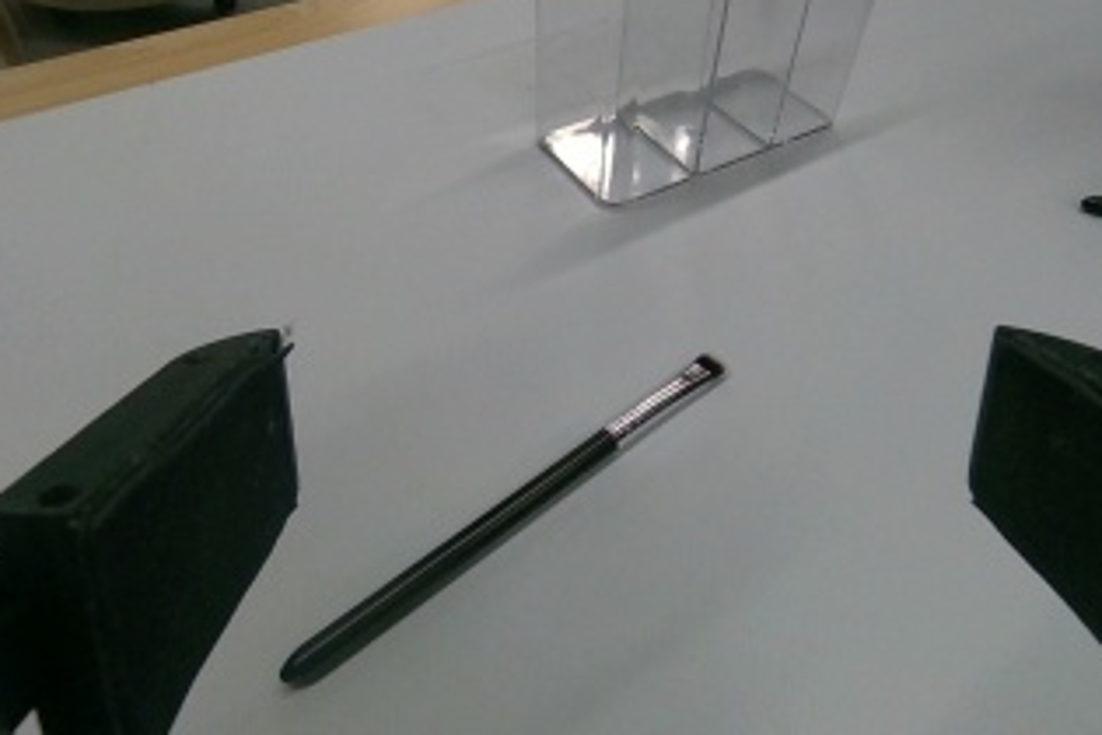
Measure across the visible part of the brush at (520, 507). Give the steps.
True span ≈ 14.9 cm
Opposite edges: (282, 681), (718, 364)
Span in pixels = √((718 - 282)² + (681 - 364)²) = 539 px
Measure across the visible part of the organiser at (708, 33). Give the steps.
True span ≈ 13.2 cm
Opposite edges: (537, 50), (855, 50)
Span in pixels = 855 - 537 = 318 px
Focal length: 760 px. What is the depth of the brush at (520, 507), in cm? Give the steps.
Depth = focal length × true span / span in pixels = 760 × 14.9 / 539 = 21.0 cm
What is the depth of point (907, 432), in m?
0.227
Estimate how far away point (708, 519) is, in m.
0.206
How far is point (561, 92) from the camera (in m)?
0.292
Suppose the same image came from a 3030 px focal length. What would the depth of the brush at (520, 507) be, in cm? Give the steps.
Depth = focal length × true span / span in pixels = 3030 × 14.9 / 539 = 83.8 cm
